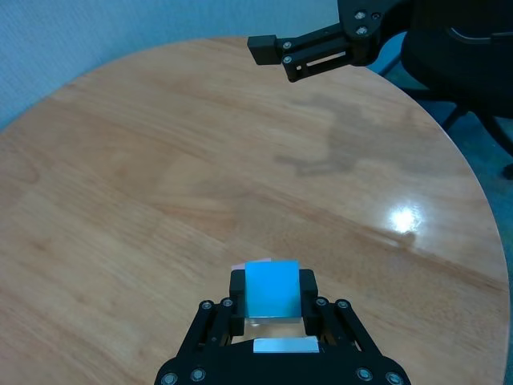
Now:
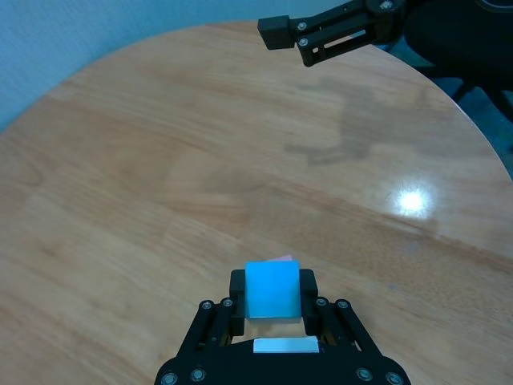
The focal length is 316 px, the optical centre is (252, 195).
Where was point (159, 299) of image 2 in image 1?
[144, 297]
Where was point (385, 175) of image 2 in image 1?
[369, 189]
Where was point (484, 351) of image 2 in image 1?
[452, 361]
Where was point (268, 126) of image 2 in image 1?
[260, 137]
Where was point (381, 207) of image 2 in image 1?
[363, 219]
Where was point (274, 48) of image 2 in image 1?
[262, 64]
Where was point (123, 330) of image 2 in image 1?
[107, 325]
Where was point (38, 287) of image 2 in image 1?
[27, 281]
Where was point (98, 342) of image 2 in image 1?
[81, 337]
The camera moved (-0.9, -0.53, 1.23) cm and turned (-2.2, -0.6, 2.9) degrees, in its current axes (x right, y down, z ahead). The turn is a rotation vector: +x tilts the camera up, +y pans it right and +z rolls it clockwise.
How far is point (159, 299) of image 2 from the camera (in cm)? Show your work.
Same point in image 1: (144, 297)
Lens distortion: small
With the camera's turn undone = (144, 297) rotated by (2.2, 0.6, -2.9) degrees = (154, 289)
Shift in y = 289 − 299 = -10 px
Pixels from centre = 289 − 195 = 94 px
Depth = (focal length × move down − pixels from centre × move ahead) ÷ shift = (316 × (-0.53) − 94 × 1.23) ÷ (-10) = (-167.48 − 115.62) ÷ (-10) = -283.1 ÷ (-10) = 28.3 cm
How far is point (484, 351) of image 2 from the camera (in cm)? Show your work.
Same point in image 1: (452, 361)
Lens distortion: small
With the camera's turn undone = (452, 361) rotated by (2.2, 0.6, -2.9) degrees = (461, 337)
Shift in x = 461 − 484 = -23 px
Pixels from centre = 461 − 252 = 209 px
Depth = (focal length × move right − pixels from centre × move ahead) ÷ shift = (316 × (-0.9) − 209 × 1.23) ÷ (-23) = (-284.4 − 257.07) ÷ (-23) = -541.47 ÷ (-23) = 23.5 cm
